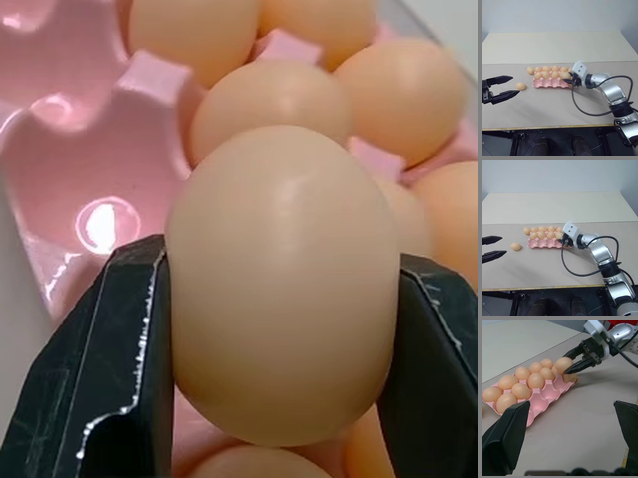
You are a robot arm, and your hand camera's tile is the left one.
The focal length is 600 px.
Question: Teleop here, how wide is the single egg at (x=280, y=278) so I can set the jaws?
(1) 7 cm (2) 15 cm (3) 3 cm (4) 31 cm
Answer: 3

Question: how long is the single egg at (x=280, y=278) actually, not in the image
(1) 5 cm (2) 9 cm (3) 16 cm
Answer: 1

